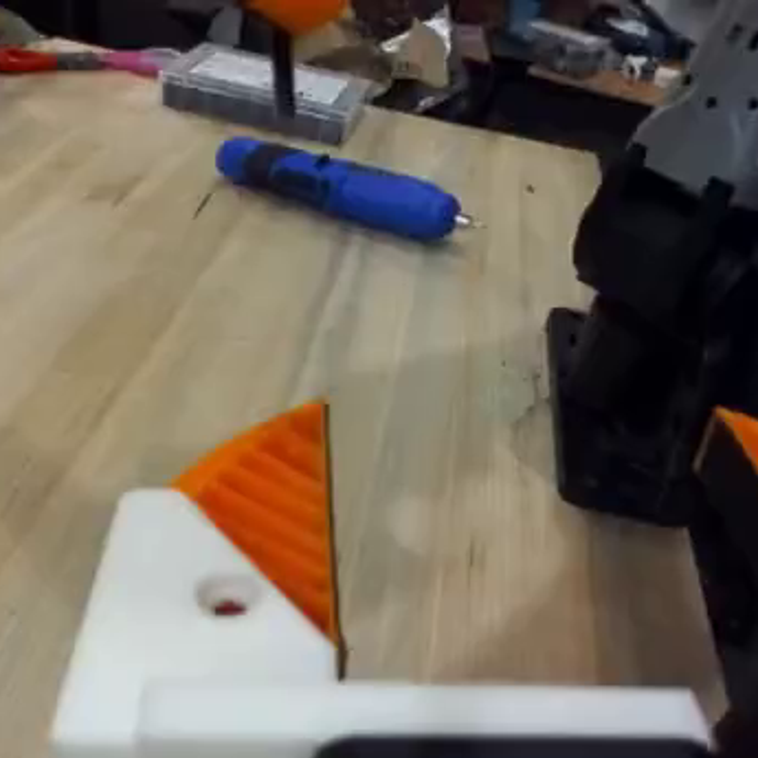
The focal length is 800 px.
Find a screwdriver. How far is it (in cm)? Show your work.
Pixel: (389, 201)
Edges: (219, 156), (472, 223)
Apparent size = sqrt((472 - 219)**2 + (223 - 156)**2) = 262 px
True size ~ 22.0 cm
Depth = focal length * true size / apparent size = 800 * 22.0 / 262 = 67.2 cm
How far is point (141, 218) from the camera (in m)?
0.609
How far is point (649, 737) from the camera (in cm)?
10.1
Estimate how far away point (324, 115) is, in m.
0.776
